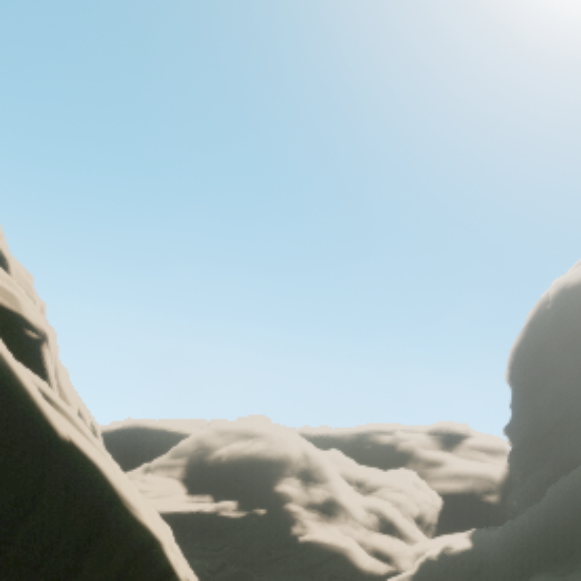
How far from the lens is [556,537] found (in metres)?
51.8

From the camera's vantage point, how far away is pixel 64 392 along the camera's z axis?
17612 millimetres

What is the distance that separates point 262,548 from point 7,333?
51940 mm

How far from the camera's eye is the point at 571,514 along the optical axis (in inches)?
2058

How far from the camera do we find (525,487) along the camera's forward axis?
75.1 meters

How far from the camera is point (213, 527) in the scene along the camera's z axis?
58.2 metres

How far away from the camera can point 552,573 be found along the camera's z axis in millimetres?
46701

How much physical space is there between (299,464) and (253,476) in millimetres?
6765

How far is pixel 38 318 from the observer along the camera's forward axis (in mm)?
16761

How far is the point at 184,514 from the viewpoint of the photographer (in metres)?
56.6

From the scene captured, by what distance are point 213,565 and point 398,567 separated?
2020 centimetres

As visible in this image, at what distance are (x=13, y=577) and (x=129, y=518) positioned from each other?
8.62 feet

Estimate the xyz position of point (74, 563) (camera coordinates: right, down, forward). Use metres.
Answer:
(-4.57, 5.75, 13.11)

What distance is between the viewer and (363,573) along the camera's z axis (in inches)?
2576

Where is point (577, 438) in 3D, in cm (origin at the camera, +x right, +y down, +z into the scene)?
(3093, 1653, 7277)

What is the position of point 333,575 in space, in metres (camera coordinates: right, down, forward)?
(4.53, 29.67, 65.55)
